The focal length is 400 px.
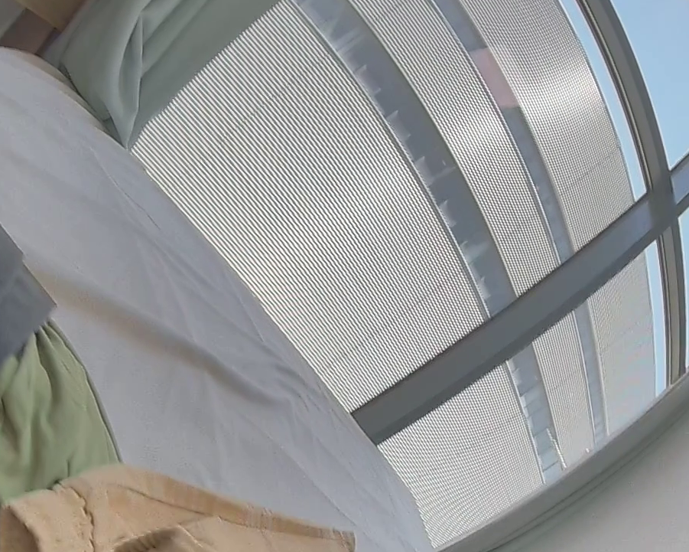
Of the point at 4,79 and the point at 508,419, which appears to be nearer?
the point at 4,79

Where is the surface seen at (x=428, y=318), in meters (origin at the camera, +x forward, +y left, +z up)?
(1.493, -0.307, -0.146)

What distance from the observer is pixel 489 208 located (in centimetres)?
141.4

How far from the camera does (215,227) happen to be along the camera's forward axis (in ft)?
3.65

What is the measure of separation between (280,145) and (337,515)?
921mm

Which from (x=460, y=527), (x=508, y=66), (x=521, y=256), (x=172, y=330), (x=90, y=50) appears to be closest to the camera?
(x=172, y=330)

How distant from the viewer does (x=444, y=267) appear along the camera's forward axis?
4.684 ft

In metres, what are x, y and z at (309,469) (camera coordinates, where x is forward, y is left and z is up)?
(0.538, 0.039, -0.278)

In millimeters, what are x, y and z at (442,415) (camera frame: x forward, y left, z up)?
(1538, -403, -518)

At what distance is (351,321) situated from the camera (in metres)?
1.38

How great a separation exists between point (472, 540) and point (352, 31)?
6.920 ft

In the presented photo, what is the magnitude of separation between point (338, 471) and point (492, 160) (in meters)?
1.10

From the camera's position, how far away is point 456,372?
4.949ft

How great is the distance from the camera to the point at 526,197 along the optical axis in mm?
1449

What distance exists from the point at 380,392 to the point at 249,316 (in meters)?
0.85

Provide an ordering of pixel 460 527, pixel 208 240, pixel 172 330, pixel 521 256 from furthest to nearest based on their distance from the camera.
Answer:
pixel 460 527 > pixel 521 256 > pixel 208 240 > pixel 172 330

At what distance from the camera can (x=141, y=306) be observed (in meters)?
0.37

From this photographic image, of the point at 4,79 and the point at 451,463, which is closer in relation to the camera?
the point at 4,79

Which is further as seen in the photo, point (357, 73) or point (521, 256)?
point (521, 256)

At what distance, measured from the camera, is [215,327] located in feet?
1.85

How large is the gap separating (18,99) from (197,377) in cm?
48.9

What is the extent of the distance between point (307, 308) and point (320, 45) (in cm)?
76.6

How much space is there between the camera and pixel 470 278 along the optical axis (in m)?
1.49
